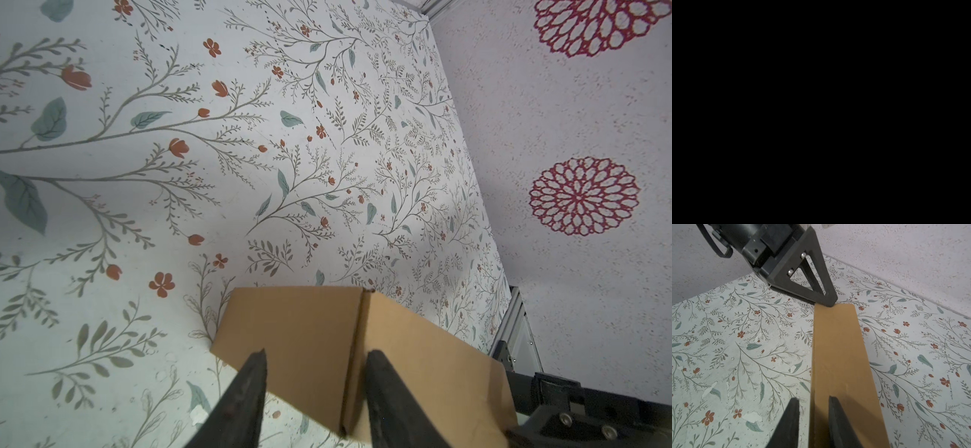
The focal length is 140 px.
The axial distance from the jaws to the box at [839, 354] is 5.0cm.
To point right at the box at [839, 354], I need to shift 2.3cm to the right and 0.2cm up.
